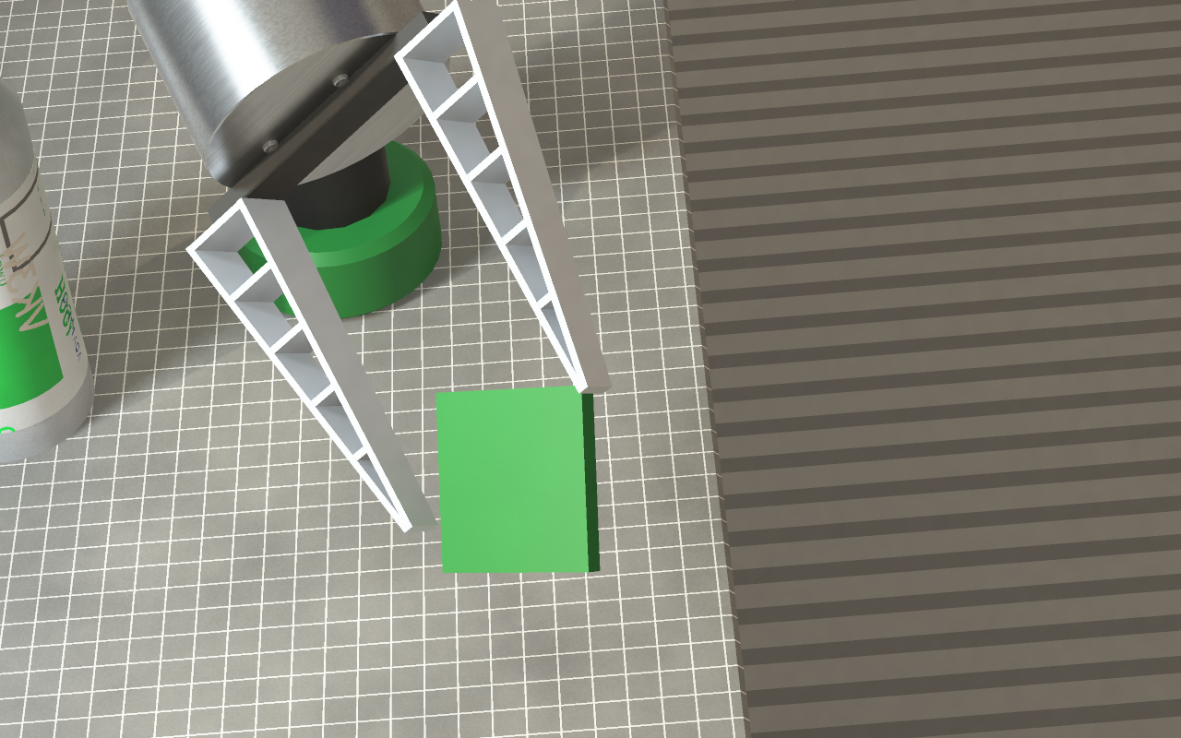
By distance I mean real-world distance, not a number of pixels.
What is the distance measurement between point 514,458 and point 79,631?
9.78 inches

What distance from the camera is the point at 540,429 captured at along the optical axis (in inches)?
32.65

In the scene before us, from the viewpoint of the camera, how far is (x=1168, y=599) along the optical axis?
6.723ft

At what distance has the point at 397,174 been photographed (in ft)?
3.715

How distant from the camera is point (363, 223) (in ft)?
3.648

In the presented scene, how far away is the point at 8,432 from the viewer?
106.9 cm

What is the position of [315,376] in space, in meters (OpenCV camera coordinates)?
(-0.086, 0.002, 0.887)

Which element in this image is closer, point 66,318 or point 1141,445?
point 66,318

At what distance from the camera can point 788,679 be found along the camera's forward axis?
79.48 inches

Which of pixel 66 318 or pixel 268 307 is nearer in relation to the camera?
pixel 268 307

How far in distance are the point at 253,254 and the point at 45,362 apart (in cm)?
9.8

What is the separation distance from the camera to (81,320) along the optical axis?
113.5 centimetres

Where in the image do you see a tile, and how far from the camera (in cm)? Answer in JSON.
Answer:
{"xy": [518, 481], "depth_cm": 83.4}

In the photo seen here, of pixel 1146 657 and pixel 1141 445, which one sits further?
pixel 1141 445

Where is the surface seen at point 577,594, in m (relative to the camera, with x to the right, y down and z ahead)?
(-0.005, 0.080, 1.010)

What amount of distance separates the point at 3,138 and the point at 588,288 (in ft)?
0.813

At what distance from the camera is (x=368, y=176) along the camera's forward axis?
3.624 feet

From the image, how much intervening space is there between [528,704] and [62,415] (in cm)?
22.8
